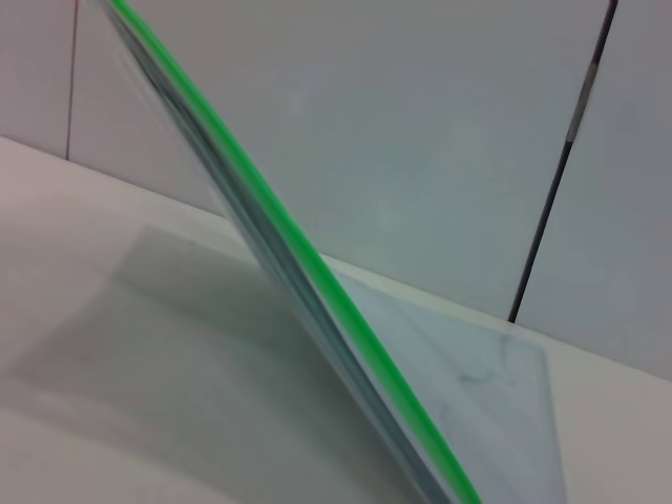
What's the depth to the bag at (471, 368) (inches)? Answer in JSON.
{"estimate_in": 14.0}
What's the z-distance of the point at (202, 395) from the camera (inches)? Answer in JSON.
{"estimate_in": 11.3}
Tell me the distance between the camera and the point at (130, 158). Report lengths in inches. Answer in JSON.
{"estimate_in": 21.6}
